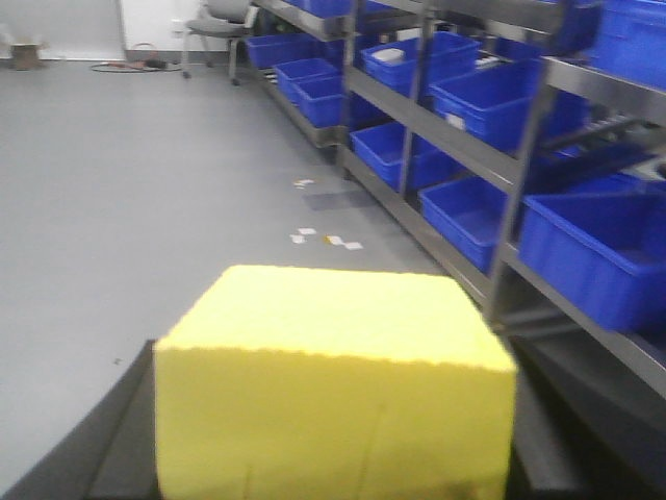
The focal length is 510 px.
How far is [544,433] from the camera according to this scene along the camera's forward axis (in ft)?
0.293

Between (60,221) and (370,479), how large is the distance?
236.0 centimetres

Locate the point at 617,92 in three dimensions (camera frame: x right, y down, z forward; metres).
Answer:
(0.629, -0.307, 1.132)

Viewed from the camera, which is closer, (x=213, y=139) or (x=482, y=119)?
(x=482, y=119)

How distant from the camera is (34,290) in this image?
1.736m

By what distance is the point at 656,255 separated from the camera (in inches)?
57.52

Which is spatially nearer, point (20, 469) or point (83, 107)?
point (20, 469)

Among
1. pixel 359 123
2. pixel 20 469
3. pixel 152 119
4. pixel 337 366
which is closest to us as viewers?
pixel 337 366

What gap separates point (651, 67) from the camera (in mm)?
1110

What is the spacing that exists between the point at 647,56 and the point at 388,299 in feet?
4.214

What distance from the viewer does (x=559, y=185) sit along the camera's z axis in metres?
1.496

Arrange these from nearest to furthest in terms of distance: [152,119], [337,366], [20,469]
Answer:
[337,366], [20,469], [152,119]

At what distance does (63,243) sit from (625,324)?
1896 mm

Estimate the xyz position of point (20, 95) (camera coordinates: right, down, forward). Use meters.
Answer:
(-2.173, -0.964, 3.647)

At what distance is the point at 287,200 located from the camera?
2.478 m

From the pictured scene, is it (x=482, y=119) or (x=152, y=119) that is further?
(x=152, y=119)

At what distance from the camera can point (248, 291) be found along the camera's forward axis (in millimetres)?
95

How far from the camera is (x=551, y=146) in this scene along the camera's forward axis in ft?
4.562

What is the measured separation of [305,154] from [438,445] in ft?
9.838

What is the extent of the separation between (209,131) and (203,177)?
2.388 feet

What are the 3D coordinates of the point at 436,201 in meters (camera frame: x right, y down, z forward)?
(0.410, -0.119, 1.980)

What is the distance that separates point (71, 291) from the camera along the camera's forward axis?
5.721 ft

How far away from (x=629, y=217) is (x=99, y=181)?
2.232 meters
